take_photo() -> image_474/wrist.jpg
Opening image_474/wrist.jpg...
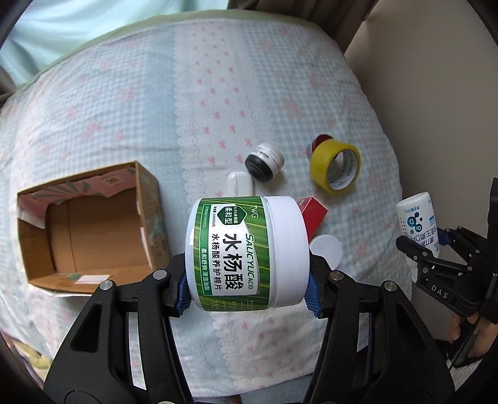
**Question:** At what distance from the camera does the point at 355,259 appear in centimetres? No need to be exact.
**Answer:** 34cm

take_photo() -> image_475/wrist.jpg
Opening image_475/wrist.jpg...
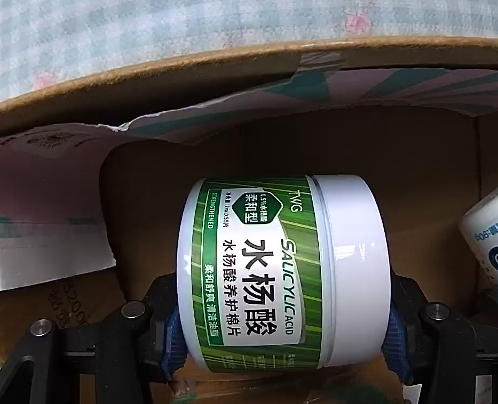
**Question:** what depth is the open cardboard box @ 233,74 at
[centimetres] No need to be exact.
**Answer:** 6cm

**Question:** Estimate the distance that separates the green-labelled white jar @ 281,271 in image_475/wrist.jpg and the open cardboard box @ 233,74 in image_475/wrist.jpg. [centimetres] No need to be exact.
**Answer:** 5cm

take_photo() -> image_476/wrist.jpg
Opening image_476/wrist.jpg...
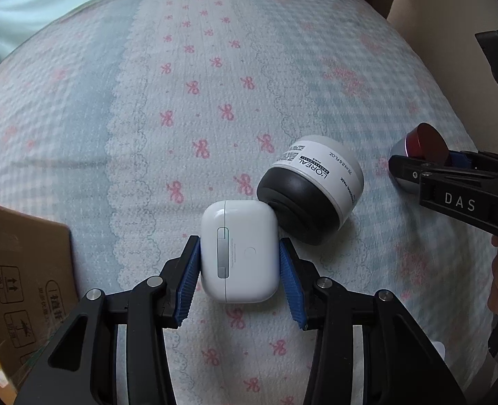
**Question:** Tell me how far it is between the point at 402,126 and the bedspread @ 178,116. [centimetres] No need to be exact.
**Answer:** 22cm

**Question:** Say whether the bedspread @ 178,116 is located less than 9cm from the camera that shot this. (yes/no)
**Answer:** No

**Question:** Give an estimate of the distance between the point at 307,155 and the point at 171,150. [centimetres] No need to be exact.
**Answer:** 10cm

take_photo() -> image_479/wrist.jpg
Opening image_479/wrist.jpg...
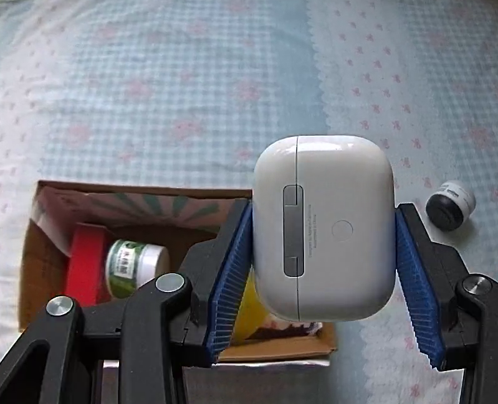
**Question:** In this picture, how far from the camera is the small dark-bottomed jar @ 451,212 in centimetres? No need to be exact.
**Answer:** 42cm

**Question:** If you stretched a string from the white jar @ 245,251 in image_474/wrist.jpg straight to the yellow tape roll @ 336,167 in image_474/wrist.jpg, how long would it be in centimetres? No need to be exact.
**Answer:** 35cm

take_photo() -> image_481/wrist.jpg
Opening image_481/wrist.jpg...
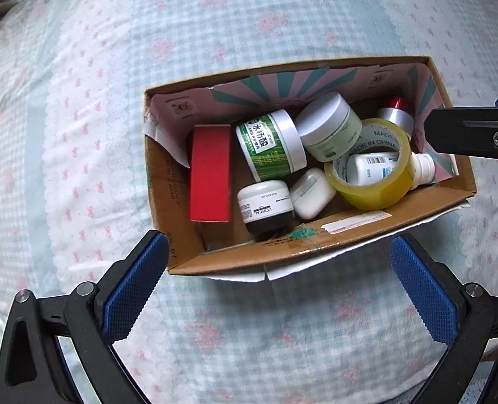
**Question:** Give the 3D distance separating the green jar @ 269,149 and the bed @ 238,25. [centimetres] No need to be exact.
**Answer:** 22cm

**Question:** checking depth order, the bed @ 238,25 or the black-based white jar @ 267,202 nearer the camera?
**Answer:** The black-based white jar

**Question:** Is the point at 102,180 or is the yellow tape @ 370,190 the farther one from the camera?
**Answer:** The point at 102,180

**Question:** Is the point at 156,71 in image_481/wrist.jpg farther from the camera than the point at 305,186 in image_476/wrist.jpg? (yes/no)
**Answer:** Yes

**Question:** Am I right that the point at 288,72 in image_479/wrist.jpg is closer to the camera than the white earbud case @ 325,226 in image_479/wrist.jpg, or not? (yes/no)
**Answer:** No

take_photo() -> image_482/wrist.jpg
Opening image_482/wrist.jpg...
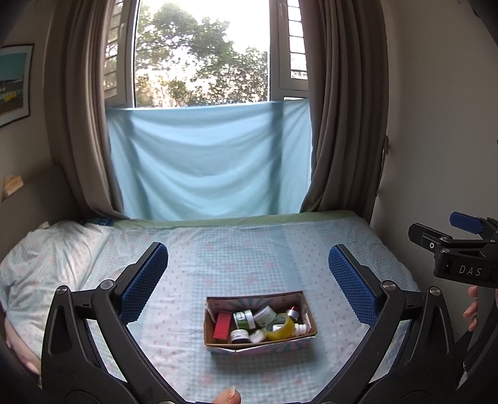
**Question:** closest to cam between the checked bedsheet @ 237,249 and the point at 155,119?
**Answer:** The checked bedsheet @ 237,249

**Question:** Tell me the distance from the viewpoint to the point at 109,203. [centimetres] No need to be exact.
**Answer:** 94cm

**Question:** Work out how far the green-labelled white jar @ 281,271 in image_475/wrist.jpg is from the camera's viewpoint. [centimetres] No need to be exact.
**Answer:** 8cm

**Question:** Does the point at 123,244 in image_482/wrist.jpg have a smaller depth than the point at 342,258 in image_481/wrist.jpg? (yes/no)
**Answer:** No

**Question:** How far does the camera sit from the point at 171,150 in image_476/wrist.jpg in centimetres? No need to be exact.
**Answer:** 14cm

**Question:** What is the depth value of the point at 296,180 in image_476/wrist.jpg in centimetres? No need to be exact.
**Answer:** 10cm

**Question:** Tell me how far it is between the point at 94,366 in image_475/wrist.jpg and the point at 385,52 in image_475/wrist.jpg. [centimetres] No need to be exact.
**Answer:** 10cm

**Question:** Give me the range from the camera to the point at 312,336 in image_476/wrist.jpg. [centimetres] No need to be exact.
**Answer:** 13cm

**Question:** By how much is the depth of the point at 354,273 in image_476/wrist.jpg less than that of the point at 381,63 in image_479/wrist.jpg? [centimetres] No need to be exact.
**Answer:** 43cm

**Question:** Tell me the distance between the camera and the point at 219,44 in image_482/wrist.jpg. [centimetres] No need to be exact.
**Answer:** 88cm

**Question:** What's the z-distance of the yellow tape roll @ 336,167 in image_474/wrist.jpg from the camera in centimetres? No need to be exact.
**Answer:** 37cm

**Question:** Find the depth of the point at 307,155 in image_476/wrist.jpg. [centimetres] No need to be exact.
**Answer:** 10cm

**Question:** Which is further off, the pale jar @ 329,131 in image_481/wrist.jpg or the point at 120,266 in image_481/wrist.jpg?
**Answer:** The pale jar @ 329,131 in image_481/wrist.jpg

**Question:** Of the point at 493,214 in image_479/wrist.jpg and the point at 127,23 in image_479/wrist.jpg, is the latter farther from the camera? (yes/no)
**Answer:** Yes

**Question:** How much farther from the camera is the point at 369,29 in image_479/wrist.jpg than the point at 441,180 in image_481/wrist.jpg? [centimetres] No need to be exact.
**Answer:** 34cm

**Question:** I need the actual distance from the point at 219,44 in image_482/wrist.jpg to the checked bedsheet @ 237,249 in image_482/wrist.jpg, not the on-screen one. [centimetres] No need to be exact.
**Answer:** 114cm

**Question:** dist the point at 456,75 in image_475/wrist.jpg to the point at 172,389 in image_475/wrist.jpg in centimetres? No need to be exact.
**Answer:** 22cm

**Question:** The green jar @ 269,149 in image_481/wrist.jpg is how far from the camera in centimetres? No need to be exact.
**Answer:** 25cm

